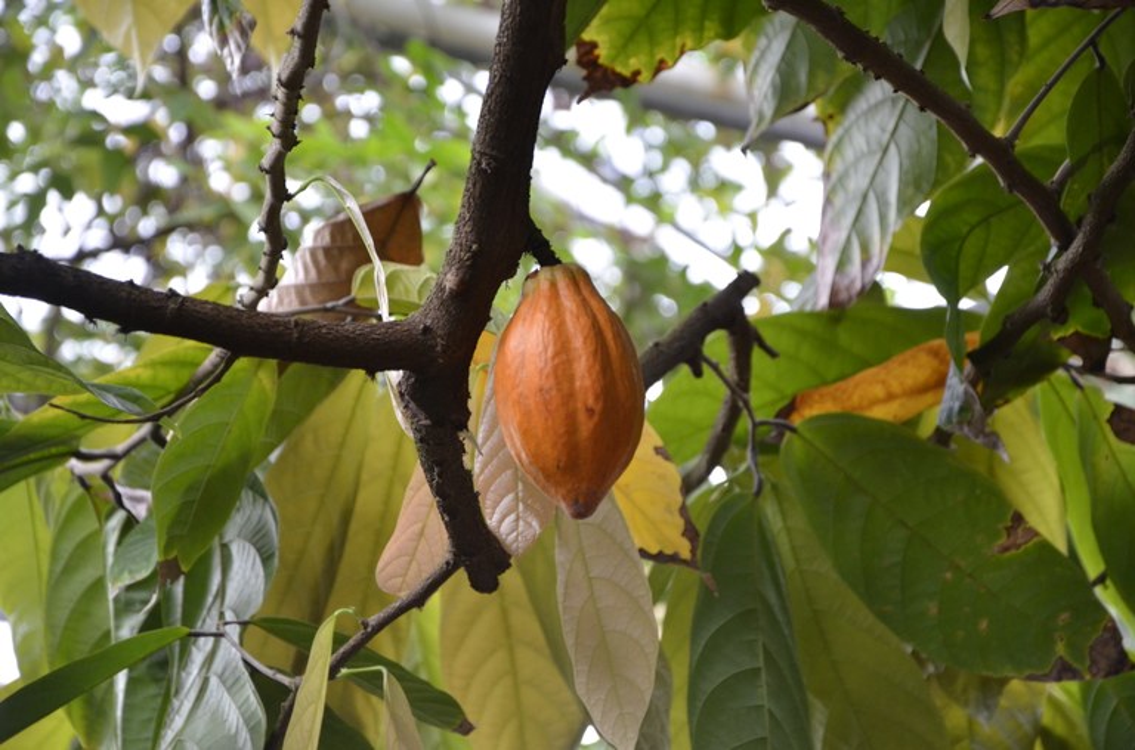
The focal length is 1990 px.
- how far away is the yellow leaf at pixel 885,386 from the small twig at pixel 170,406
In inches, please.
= 24.0
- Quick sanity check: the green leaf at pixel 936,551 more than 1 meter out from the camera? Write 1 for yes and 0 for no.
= 1
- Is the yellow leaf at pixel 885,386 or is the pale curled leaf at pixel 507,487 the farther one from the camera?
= yellow leaf
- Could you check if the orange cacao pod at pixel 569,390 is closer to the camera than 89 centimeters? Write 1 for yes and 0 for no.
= 0
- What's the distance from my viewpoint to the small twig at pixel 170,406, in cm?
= 125.3
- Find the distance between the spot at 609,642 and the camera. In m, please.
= 1.295
